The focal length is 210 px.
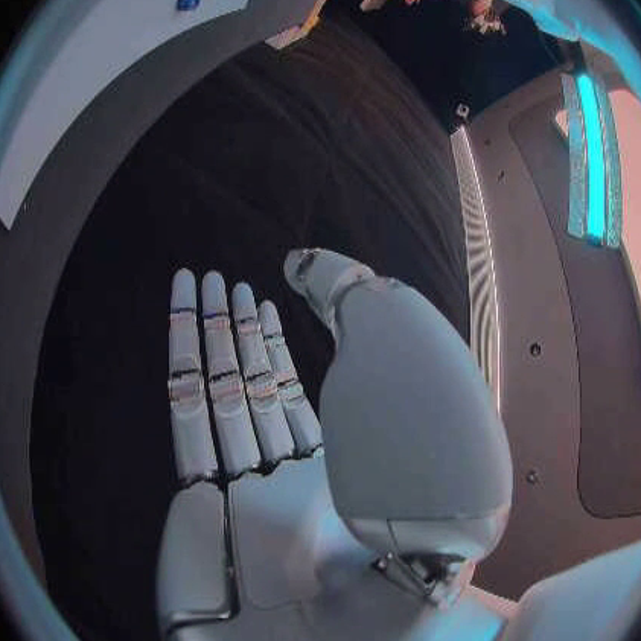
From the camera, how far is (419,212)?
3.722 feet

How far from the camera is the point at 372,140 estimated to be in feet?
3.279

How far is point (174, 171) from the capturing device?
0.509 meters

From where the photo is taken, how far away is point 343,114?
36.00 inches

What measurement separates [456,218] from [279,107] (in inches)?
59.21

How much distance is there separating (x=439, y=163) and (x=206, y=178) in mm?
1818

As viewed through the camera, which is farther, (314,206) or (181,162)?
(314,206)

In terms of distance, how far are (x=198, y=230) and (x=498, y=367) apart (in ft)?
6.100

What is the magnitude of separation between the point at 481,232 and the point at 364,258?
56.63 inches

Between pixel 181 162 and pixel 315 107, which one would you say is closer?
pixel 181 162

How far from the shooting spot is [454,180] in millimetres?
1583

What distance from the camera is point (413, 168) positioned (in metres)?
1.184

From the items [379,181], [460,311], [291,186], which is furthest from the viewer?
[460,311]

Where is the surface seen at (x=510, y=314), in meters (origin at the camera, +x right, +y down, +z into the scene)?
(1.460, -0.062, 1.172)

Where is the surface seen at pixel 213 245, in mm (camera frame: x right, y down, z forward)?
(-319, -181, 560)

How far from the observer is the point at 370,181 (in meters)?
0.943

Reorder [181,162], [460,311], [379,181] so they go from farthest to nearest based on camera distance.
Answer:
[460,311]
[379,181]
[181,162]

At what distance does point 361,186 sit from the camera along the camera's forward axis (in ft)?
2.978

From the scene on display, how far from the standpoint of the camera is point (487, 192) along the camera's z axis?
1449 mm

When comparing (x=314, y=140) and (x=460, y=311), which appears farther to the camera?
(x=460, y=311)

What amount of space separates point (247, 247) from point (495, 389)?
1.677 metres

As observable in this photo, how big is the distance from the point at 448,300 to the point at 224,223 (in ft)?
4.235

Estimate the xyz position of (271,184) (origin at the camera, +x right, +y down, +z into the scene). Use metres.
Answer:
(-0.180, -0.397, 0.688)
